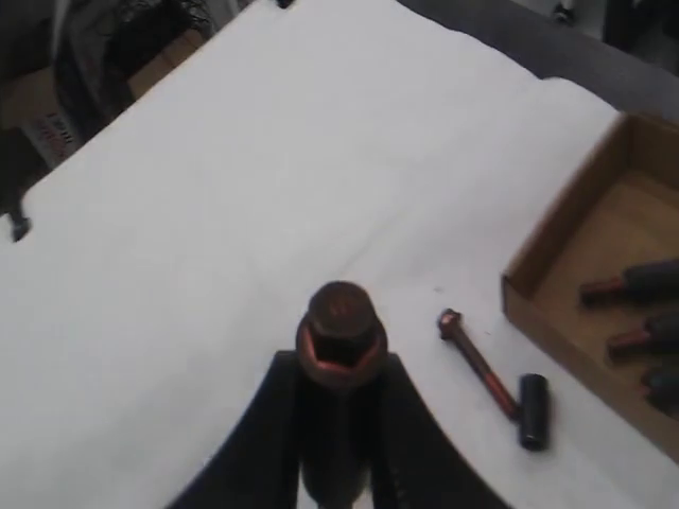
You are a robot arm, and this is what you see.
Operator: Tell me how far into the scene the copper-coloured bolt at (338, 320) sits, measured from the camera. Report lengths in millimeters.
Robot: About 93 millimeters
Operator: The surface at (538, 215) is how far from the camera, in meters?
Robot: About 0.371 meters
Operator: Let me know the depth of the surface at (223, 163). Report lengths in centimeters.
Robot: About 51.7 centimeters
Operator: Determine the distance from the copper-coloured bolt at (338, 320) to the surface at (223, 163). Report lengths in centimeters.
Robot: About 44.8 centimeters
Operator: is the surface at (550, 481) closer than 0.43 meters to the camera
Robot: Yes
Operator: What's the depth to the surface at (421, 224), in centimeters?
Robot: About 40.8 centimeters
